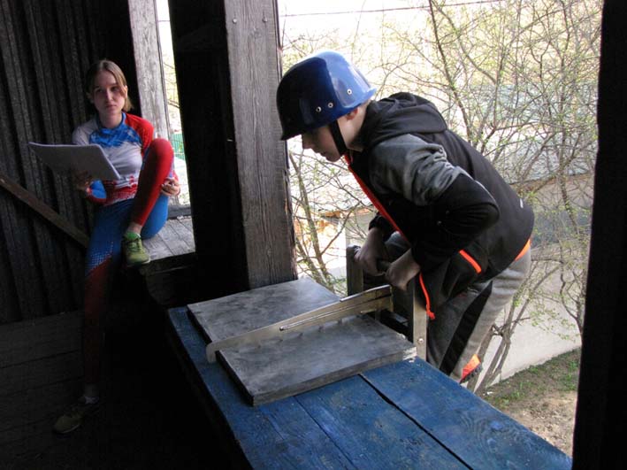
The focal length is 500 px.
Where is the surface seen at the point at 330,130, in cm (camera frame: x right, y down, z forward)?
(5, -34, 160)

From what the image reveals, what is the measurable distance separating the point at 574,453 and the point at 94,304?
2300mm

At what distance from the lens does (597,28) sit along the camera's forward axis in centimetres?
528

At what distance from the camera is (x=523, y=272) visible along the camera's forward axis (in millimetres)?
1742

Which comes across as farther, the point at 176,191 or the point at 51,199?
the point at 51,199

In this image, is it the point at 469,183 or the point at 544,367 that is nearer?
the point at 469,183

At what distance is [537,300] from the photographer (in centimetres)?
725

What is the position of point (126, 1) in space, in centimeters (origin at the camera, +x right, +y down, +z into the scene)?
(-128, -159, 339)

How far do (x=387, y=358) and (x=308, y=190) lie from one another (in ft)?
16.4

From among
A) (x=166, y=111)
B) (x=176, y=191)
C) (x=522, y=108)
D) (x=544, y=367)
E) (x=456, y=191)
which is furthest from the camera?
(x=544, y=367)

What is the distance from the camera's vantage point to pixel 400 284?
1.56 metres

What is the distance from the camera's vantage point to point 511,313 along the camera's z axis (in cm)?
718

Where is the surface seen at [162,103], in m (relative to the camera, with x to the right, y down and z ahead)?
(-1.12, -0.98, 3.68)

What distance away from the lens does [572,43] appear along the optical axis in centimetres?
553

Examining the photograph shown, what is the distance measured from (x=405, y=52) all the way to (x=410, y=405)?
220 inches

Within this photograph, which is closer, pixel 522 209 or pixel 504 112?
pixel 522 209

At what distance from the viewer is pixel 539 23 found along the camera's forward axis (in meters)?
5.60

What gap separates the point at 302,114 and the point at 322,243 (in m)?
5.44

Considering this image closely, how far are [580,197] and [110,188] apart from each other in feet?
19.8

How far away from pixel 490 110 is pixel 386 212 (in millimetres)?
4998

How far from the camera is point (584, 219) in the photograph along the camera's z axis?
22.4 ft

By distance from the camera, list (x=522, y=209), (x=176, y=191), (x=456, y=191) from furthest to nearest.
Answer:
(x=176, y=191)
(x=522, y=209)
(x=456, y=191)

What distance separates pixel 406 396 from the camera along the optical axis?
4.19 feet
